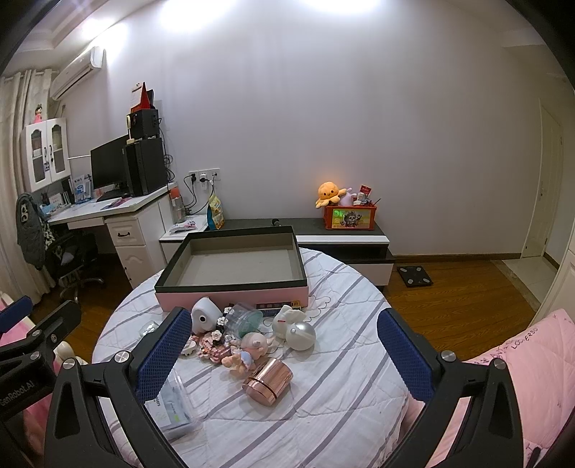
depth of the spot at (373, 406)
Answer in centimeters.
20.8cm
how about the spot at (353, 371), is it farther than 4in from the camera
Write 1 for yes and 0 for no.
1
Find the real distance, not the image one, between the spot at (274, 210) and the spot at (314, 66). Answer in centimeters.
108.1cm
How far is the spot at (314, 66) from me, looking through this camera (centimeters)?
109.4cm
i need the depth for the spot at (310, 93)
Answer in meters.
1.193m
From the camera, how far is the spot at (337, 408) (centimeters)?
21.5cm
